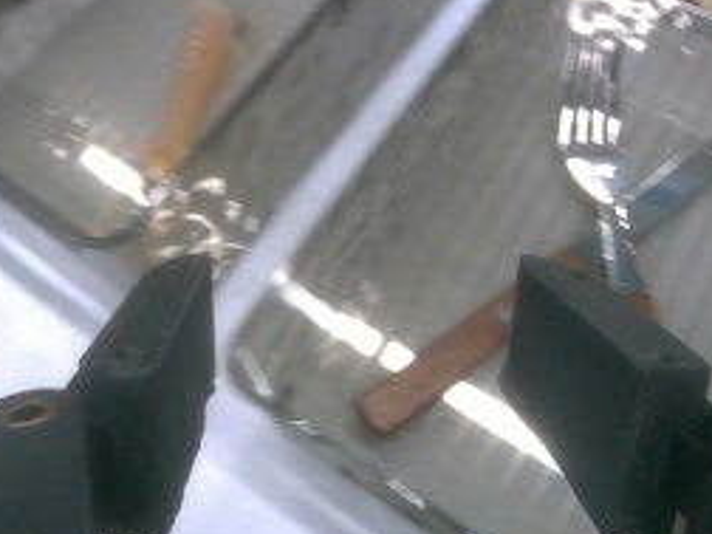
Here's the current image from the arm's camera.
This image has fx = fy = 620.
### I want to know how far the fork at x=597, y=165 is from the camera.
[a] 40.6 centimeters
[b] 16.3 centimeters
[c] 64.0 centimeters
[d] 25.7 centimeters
[d] 25.7 centimeters

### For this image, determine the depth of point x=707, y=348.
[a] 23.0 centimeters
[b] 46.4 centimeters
[a] 23.0 centimeters

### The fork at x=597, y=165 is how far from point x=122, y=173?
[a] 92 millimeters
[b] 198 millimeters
[b] 198 millimeters

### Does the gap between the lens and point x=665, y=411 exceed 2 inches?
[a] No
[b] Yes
[b] Yes

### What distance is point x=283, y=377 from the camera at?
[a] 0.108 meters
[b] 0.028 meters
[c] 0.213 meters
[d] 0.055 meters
[c] 0.213 meters

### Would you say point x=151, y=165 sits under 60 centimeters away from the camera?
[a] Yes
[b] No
[a] Yes

